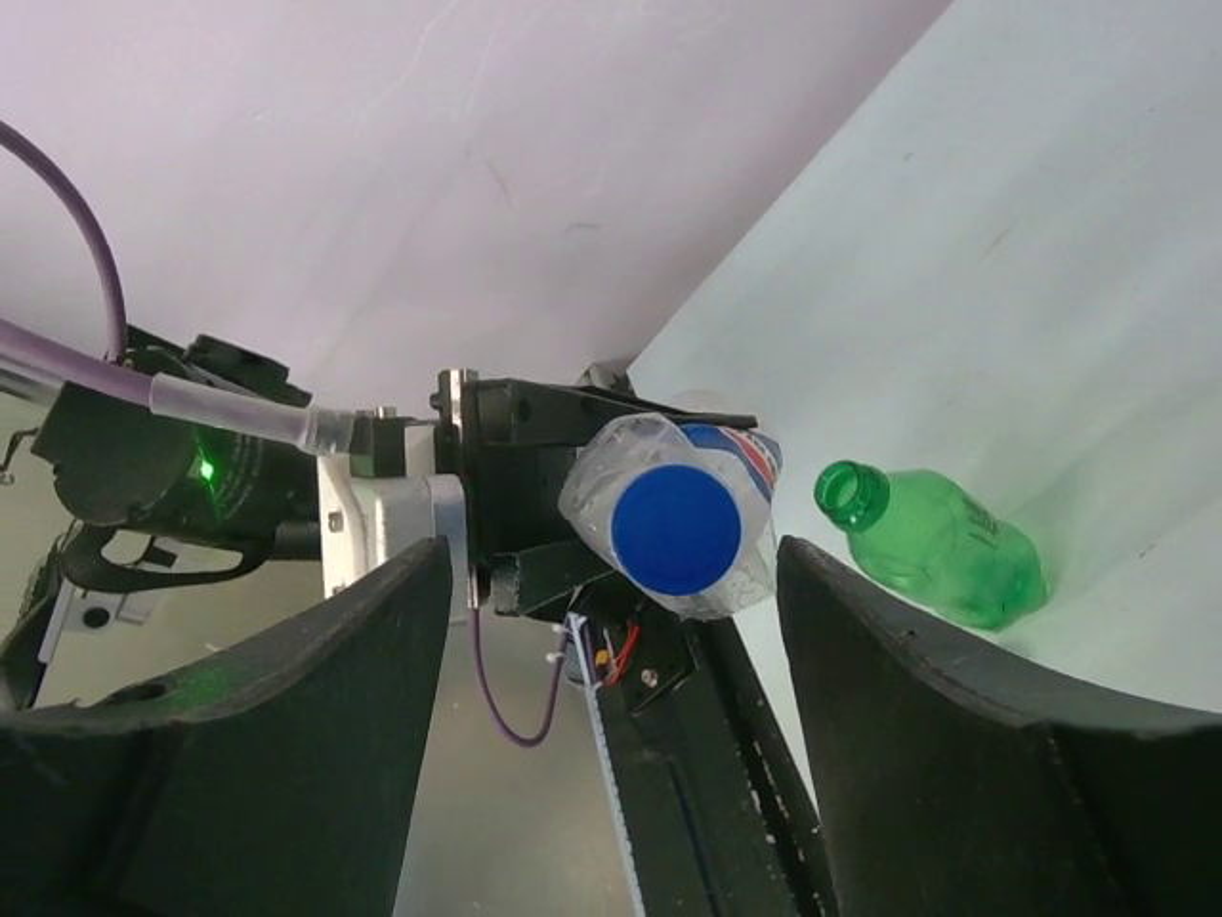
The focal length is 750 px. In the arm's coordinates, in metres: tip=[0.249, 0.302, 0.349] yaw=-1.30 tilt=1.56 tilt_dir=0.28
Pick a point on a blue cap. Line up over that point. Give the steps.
Blue cap: at (676, 526)
Spot straight below the gripper: (708, 594)
Gap right in the image ≈ 0.000 m
Gap up in the image ≈ 0.014 m
Image right, in the arm's axes = (cos(yaw), sin(yaw)) = (cos(-1.30), sin(-1.30)) = (0.267, -0.964)
Image up, in the arm's axes = (-sin(yaw), cos(yaw)) = (0.964, 0.267)
Move = gap right × image right + gap up × image up = 0.000 × (0.267, -0.964) + 0.014 × (0.964, 0.267) = (0.013, 0.004) m
Goal = tip + move = (0.249, 0.302) + (0.013, 0.004) = (0.262, 0.306) m
Distance to move = √(0.013² + 0.004²) = 0.014 m
Lined up already (within 0.02 m)? 0.014 < 0.02, so yes
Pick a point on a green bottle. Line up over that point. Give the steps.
Green bottle: at (923, 539)
Spot straight below the gripper: (708, 594)
Gap right in the image ≈ -0.022 m (measured parallel to the ground, though from here the point appears right of the landing spot)
Gap up in the image ≈ 0.105 m
Image right, in the arm's axes = (cos(yaw), sin(yaw)) = (cos(-1.30), sin(-1.30)) = (0.267, -0.964)
Image up, in the arm's axes = (-sin(yaw), cos(yaw)) = (0.964, 0.267)
Move = gap right × image right + gap up × image up = -0.022 × (0.267, -0.964) + 0.105 × (0.964, 0.267) = (0.095, 0.049) m
Goal = tip + move = (0.249, 0.302) + (0.095, 0.049) = (0.344, 0.351) m
Distance to move = √(0.095² + 0.049²) = 0.107 m
Lined up already (within 0.02 m)? 0.107 ≥ 0.02, so no
